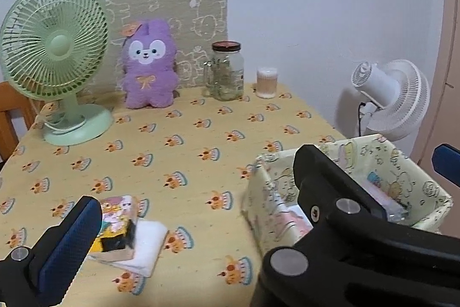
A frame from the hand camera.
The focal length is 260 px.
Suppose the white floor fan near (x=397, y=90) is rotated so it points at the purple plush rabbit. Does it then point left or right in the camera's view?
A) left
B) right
A)
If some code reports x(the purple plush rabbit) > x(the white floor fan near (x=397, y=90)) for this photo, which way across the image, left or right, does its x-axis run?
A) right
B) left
B)
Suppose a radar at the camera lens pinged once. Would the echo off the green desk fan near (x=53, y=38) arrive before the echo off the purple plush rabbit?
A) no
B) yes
B)
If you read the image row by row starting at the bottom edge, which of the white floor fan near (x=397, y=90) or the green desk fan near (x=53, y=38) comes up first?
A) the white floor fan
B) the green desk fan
A)
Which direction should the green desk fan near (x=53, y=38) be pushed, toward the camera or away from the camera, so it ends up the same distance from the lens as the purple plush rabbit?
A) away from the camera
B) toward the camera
A)
